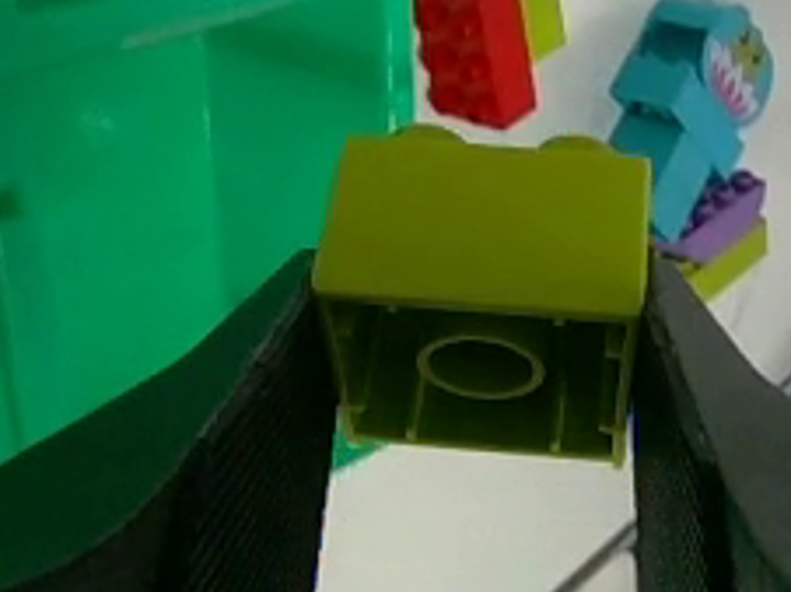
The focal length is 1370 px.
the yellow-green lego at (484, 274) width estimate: 32 mm
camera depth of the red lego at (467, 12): 446 mm
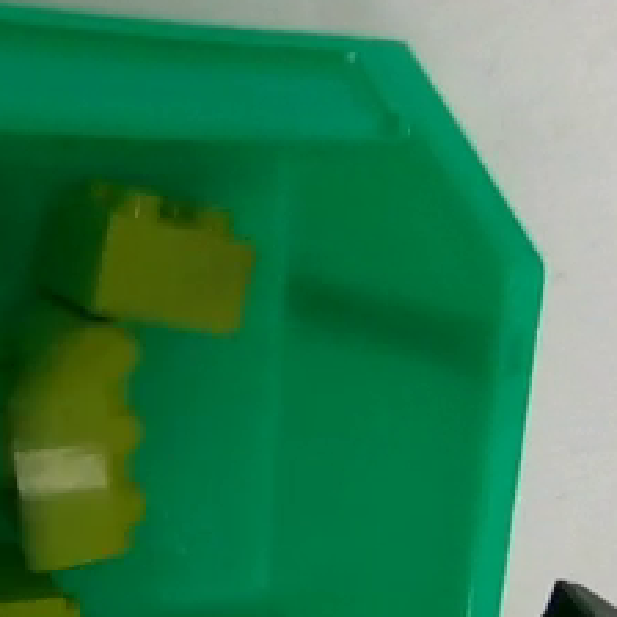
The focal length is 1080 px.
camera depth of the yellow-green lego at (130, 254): 200 mm
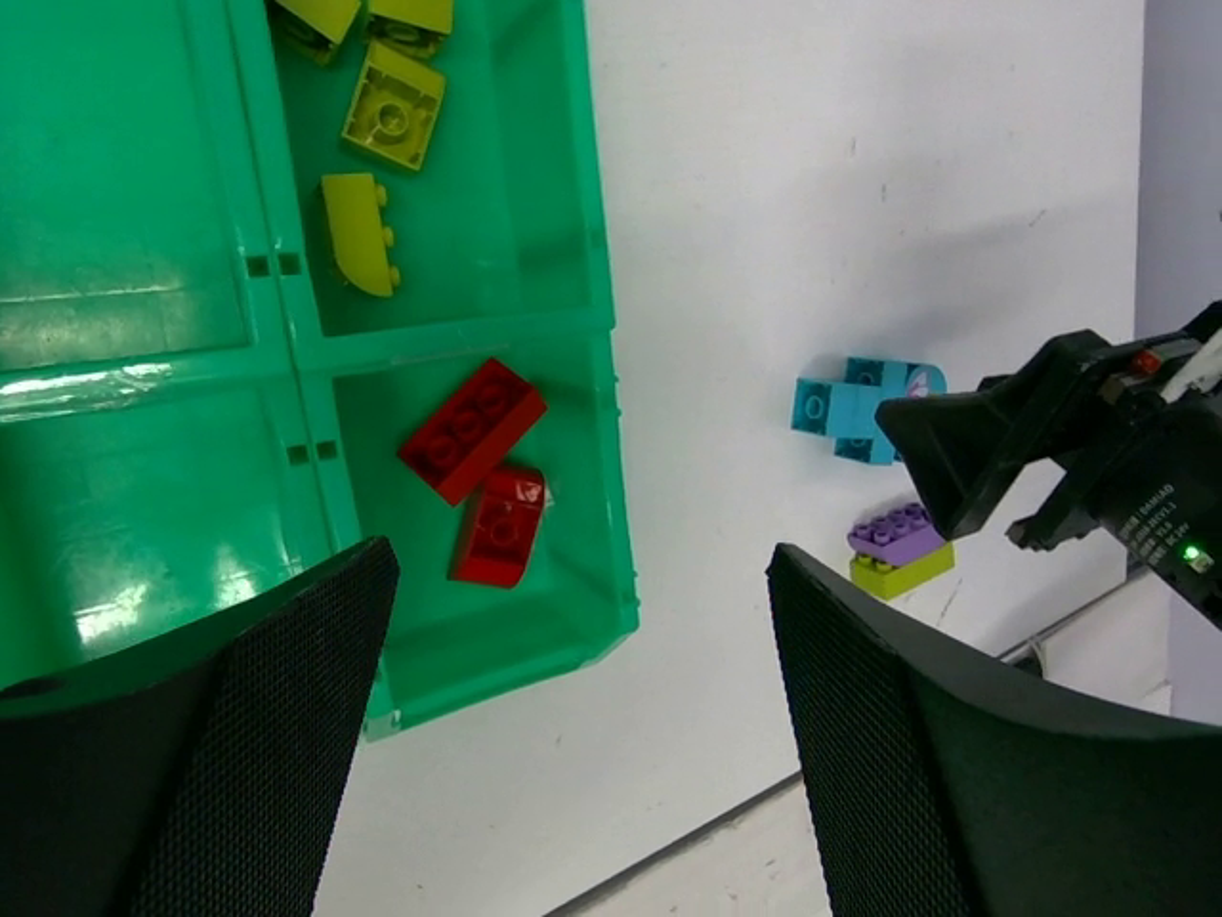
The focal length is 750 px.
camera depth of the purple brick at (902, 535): 477 mm
